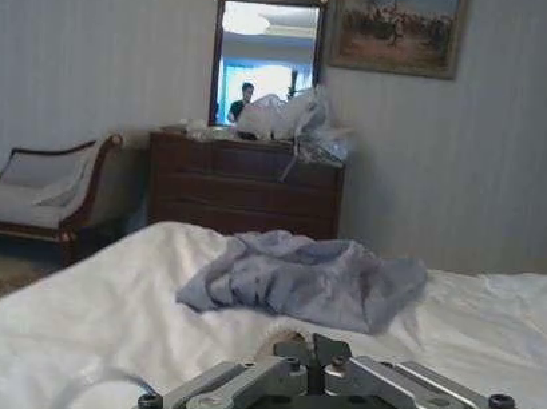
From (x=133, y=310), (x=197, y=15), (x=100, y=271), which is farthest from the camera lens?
(x=197, y=15)

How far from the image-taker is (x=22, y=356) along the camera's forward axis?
2.352ft

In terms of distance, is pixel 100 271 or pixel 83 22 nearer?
pixel 100 271

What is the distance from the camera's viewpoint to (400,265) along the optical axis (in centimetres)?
140.2

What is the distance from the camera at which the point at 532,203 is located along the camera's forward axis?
3349 millimetres

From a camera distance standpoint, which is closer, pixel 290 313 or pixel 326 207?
pixel 290 313

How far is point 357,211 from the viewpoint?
353.0 centimetres

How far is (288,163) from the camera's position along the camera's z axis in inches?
119.53

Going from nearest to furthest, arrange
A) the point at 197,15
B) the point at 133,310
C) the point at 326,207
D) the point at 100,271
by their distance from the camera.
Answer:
1. the point at 133,310
2. the point at 100,271
3. the point at 326,207
4. the point at 197,15

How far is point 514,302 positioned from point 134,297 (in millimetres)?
929

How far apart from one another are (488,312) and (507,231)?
7.926ft

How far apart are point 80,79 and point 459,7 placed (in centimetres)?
254.5

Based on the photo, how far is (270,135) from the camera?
321.0cm

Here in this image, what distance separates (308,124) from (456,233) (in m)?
1.280

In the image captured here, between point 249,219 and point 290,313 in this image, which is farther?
point 249,219

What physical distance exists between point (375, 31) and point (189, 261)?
99.86 inches

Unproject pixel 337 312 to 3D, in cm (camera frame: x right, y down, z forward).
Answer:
(12.4, 20.9, 100.4)

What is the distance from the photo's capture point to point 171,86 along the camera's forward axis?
3603 millimetres

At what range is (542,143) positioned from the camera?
3296mm

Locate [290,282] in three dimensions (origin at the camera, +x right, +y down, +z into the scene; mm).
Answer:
(34, 154, 1023)

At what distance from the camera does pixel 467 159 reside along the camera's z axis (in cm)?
338.0

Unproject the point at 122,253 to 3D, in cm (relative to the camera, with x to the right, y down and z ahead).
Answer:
(-38.2, 12.5, 132.8)

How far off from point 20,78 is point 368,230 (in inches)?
104.70
